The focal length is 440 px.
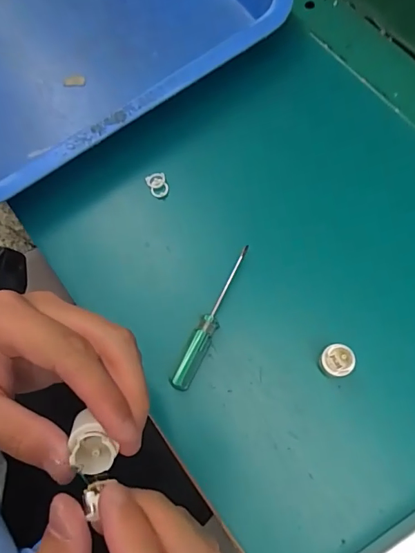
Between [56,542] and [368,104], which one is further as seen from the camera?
[368,104]

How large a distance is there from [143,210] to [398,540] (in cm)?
32.9

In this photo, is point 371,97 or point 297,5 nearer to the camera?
point 371,97

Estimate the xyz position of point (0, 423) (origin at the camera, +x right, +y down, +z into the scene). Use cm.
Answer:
(-9.0, 6.4, 18.5)

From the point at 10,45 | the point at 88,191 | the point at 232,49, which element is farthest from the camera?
the point at 10,45

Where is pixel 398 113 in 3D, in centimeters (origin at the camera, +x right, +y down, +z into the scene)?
(15.6, -13.4, 38.3)

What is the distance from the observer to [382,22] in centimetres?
41.9

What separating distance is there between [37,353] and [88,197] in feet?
0.846

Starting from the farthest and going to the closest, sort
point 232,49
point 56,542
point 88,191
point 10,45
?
point 10,45
point 88,191
point 232,49
point 56,542

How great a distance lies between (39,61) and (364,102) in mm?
424

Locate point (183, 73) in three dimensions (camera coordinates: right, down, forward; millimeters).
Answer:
(-21, -163, 365)

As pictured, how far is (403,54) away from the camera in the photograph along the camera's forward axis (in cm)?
40.5

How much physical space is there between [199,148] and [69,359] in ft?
0.951

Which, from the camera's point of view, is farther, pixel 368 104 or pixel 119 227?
pixel 119 227

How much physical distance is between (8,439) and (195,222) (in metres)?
0.297

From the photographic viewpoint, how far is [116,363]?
192 millimetres

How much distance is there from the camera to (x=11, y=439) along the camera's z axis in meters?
0.182

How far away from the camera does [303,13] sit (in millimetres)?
432

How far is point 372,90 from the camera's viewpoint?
0.388 meters

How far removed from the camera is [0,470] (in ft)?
1.291

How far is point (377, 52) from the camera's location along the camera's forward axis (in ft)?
1.329

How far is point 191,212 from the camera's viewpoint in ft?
1.441

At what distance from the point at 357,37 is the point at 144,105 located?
204 millimetres
